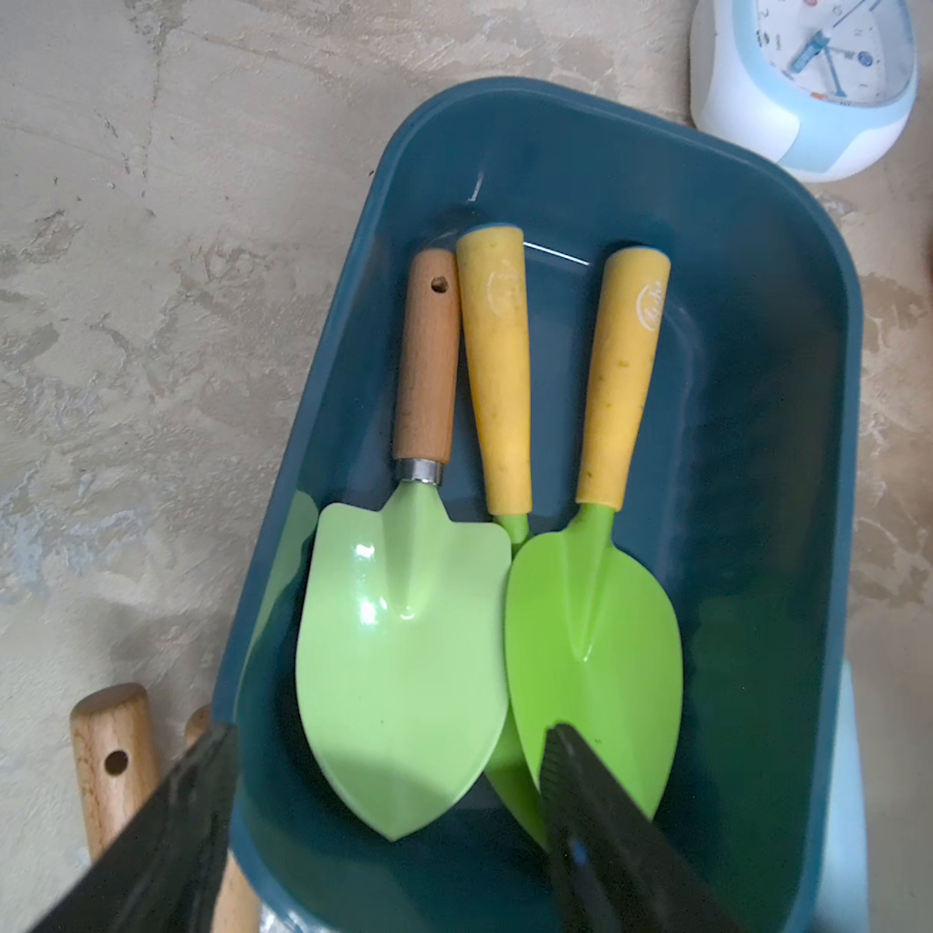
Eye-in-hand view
Relative to the yellow handle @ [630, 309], is the camera's pointing error a leftward one?
yes
Reading the photo left to right like a line of English text, do you come to the yellow handle after or before the photo's centre?
after
